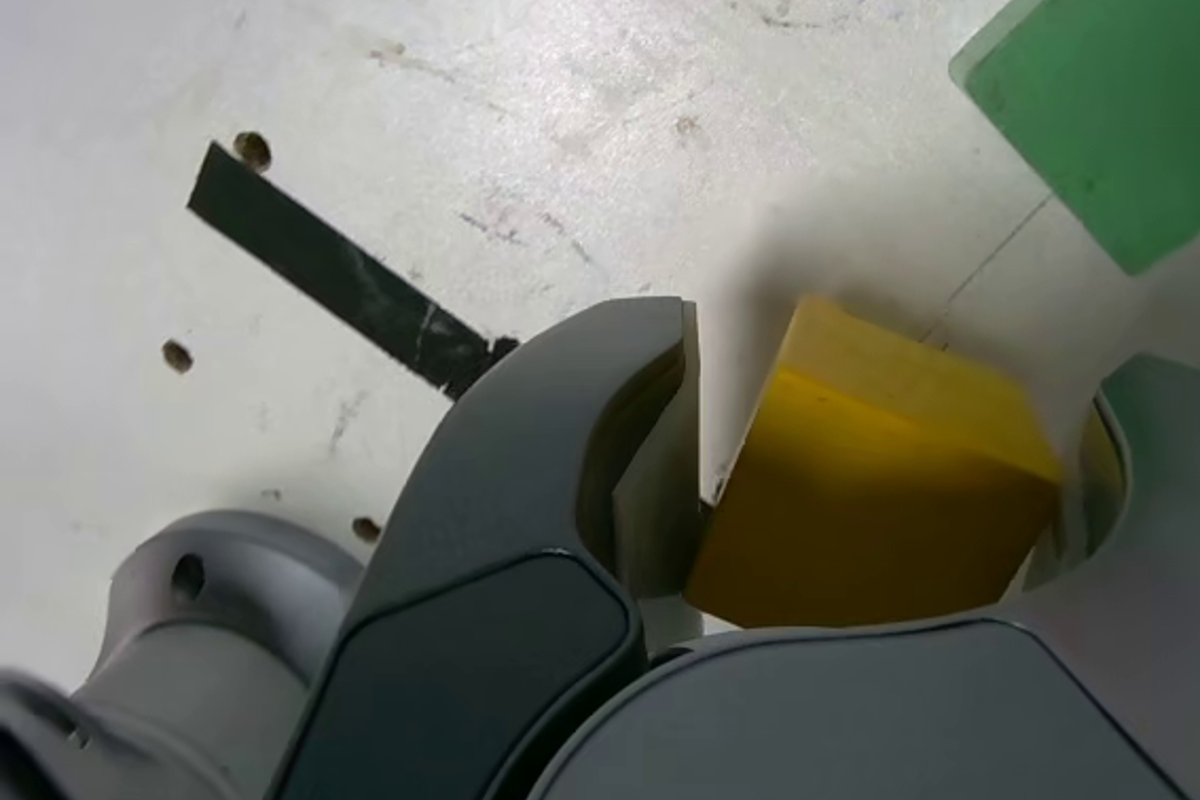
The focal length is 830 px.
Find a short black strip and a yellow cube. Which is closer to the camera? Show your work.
Short black strip: at (261, 219), depth ≈ 19.7 cm
Yellow cube: at (892, 494), depth ≈ 10.0 cm
Comparison: 10.0 < 19.7
Closer to the camera: yellow cube
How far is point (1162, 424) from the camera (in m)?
0.083
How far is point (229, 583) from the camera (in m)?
0.228
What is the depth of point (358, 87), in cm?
17.7
